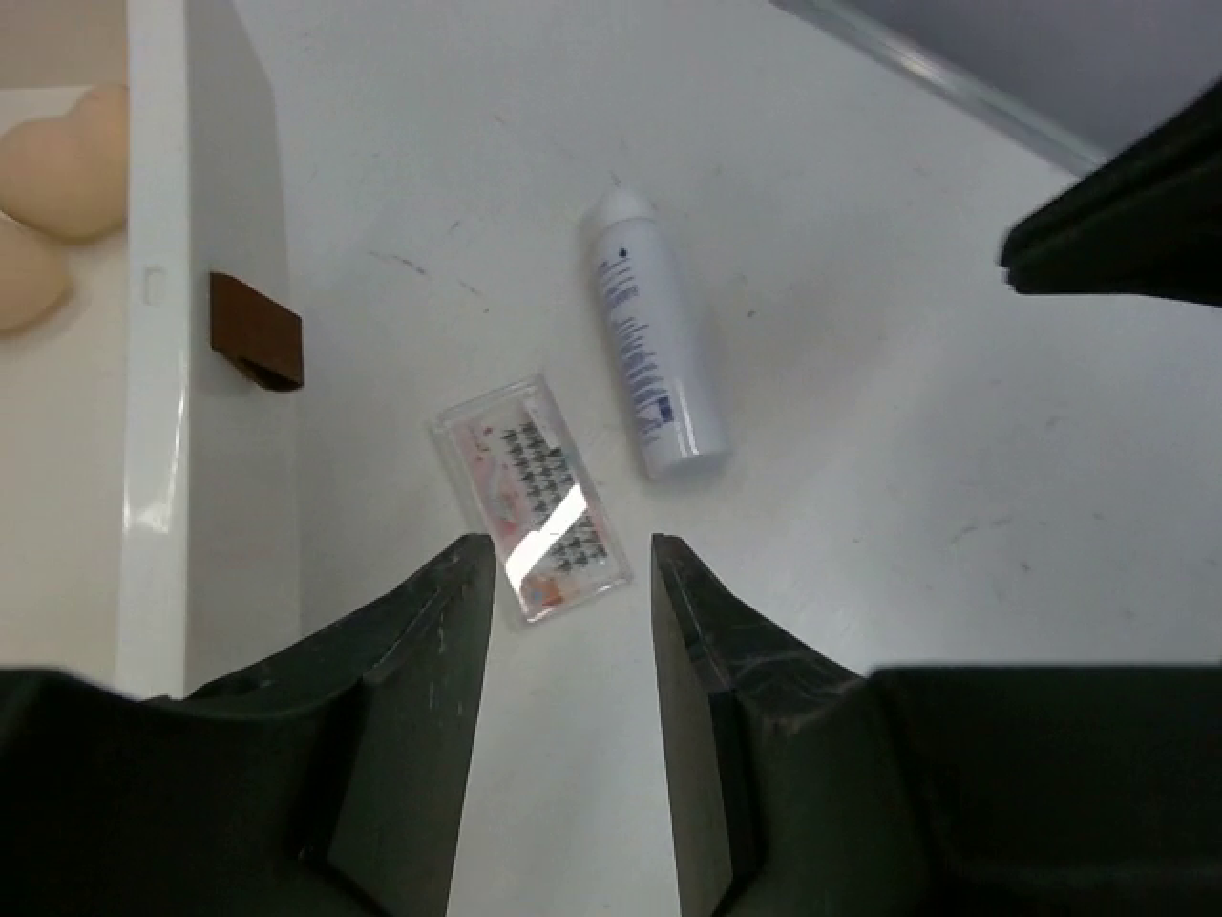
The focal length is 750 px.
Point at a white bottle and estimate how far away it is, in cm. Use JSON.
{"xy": [652, 316], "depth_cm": 37.0}
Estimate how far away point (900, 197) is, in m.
0.44
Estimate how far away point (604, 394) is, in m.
0.40
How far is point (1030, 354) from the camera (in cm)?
41.5
